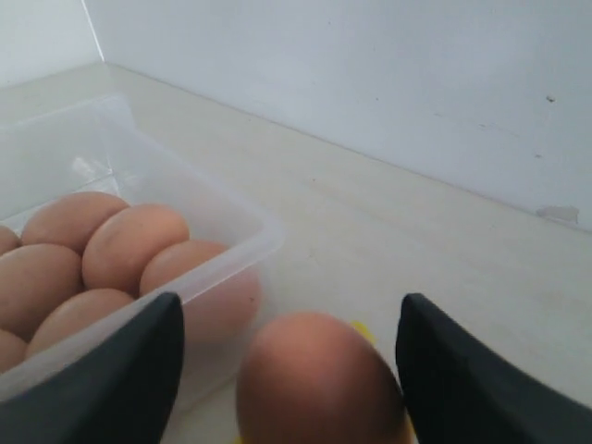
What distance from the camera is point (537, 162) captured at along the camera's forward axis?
0.810 ft

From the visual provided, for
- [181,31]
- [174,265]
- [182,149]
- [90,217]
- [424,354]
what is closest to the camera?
[424,354]

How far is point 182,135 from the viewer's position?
0.447m

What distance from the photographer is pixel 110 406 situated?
0.073 metres

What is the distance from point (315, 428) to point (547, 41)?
0.208 m

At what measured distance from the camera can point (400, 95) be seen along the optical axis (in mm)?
302

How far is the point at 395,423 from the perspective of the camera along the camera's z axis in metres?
0.104

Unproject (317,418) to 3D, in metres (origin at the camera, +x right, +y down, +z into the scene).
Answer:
(0.005, 0.046, 0.099)

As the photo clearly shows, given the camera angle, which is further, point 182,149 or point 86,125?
point 182,149

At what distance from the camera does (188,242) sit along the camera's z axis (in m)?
0.206

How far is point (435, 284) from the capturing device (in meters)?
0.220

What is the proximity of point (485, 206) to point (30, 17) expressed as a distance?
79.0cm

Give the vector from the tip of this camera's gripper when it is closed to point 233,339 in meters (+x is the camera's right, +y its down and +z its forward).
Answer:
(-0.024, 0.023, 0.064)

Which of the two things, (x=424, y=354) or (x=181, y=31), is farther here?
(x=181, y=31)

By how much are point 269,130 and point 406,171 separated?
0.153 m

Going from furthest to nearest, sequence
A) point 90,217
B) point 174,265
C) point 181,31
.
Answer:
point 181,31, point 90,217, point 174,265

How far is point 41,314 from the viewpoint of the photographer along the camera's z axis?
19.9cm

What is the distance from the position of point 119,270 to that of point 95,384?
5.53 inches

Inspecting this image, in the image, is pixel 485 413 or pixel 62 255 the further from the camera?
pixel 62 255

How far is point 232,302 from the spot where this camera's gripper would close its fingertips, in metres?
0.057

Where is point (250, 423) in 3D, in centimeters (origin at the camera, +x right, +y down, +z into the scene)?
(-1.0, 5.1, 10.6)

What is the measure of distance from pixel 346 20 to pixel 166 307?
0.267 m

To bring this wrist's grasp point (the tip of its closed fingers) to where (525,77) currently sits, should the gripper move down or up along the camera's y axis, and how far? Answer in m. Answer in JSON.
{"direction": "up", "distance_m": 0.096}

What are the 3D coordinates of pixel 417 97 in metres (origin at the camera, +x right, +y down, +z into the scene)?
(0.079, -0.068, 0.293)

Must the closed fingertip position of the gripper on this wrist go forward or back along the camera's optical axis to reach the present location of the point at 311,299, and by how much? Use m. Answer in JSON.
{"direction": "forward", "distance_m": 0.101}

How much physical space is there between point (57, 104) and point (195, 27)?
0.806ft

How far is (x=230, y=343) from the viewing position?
18.5 centimetres
